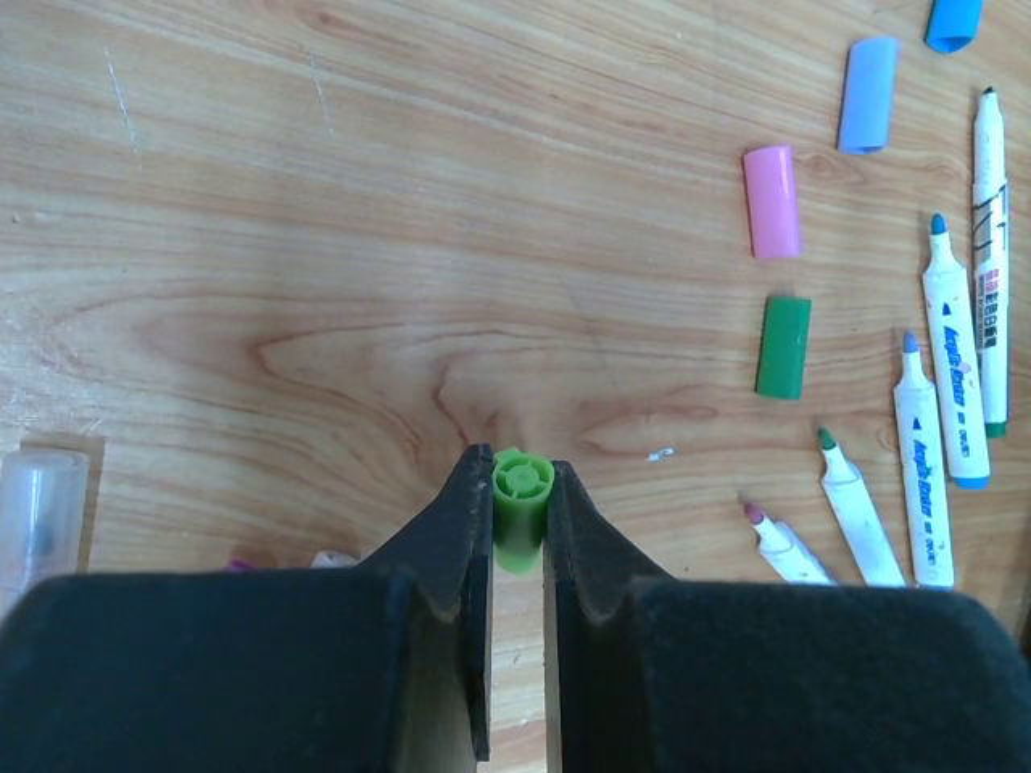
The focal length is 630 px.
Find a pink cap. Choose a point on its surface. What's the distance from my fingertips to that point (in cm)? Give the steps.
Where the fingertips would meet: pixel (522, 470), depth: about 14.9 cm
Pink cap: pixel (767, 165), depth: about 17.1 cm
Ahead = object depth - fingertip depth = 17.1 - 14.9 = 2.2 cm
Right of the fingertips: about 6.7 cm
Down from the fingertips: about -8.1 cm
Total distance = sqrt(ahead^2 + right^2 + down^2) = sqrt(2.2^2 + 6.7^2 + (-8.1)^2) = 10.7 cm
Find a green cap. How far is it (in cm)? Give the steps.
Pixel: (785, 329)
Edges: (777, 398), (790, 296)
Span in the image = sqrt((790 - 777)^2 + (398 - 296)^2) = 103 px
Physical span: about 3.1 cm
Distance = focal length * physical span / span in the image = 630 * 3.1 / 103 = 19.0 cm
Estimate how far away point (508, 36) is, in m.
0.141
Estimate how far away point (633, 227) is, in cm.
16.5
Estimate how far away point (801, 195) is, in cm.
18.9
